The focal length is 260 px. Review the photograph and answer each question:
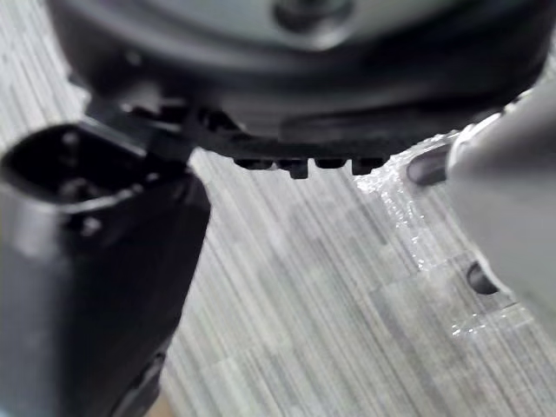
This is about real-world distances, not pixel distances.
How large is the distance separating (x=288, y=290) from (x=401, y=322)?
306mm

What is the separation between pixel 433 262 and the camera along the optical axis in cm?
61.2

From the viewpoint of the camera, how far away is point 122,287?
0.060m

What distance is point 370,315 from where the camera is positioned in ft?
2.262

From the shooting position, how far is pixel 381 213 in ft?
2.089

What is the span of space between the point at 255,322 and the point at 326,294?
0.263 meters

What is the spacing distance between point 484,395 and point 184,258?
851mm

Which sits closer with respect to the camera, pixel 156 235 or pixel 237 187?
pixel 156 235

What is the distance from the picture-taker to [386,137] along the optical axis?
0.064 m

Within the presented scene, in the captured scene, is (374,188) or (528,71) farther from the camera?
(374,188)

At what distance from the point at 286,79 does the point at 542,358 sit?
83.0cm

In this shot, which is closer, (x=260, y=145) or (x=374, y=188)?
(x=260, y=145)

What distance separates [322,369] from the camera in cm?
76.7

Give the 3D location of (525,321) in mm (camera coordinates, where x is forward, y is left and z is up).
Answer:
(557, -516, -234)

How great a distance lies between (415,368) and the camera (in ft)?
2.188

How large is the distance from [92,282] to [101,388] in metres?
0.037

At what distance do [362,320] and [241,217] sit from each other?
44.3 centimetres

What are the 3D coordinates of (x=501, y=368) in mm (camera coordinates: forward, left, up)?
(592, -496, -358)

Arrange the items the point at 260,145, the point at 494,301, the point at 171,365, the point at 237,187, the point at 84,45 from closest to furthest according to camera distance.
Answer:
1. the point at 84,45
2. the point at 260,145
3. the point at 494,301
4. the point at 237,187
5. the point at 171,365

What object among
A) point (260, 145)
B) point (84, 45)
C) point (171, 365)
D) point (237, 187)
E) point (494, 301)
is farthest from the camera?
point (171, 365)

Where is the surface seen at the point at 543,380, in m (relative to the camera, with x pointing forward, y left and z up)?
(0.560, -0.572, -0.373)

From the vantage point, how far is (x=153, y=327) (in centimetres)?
7.9

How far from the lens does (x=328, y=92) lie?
4.8 centimetres
